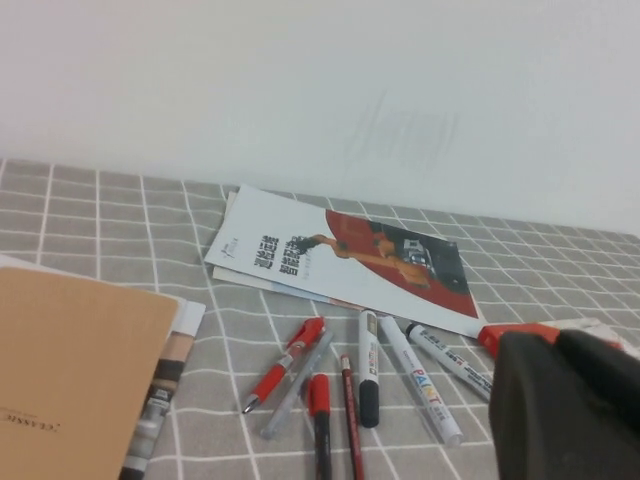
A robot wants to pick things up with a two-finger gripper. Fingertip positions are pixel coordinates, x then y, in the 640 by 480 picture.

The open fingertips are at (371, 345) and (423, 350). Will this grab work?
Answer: No

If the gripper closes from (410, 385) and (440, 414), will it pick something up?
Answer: No

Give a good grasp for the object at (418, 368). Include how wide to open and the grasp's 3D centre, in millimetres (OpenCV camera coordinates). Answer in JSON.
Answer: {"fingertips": [[383, 381], [447, 387]], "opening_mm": 58, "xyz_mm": [85, 112, 503]}

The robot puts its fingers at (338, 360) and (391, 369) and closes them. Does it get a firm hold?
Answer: Yes

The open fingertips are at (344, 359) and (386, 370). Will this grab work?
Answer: Yes

